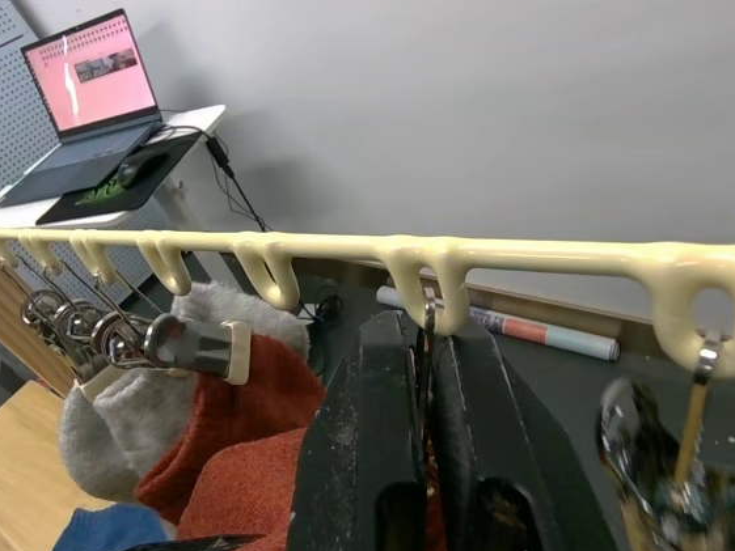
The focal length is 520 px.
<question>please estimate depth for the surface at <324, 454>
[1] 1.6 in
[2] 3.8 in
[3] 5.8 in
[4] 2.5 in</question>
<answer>[4]</answer>
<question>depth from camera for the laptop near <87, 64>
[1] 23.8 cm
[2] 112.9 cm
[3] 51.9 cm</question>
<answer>[2]</answer>
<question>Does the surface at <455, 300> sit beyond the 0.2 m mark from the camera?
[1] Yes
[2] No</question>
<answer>[2]</answer>
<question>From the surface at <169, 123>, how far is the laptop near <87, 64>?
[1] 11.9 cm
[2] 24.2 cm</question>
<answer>[2]</answer>
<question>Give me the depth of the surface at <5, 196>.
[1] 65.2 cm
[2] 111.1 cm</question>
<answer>[2]</answer>
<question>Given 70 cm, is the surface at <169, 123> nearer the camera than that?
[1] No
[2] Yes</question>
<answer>[1]</answer>
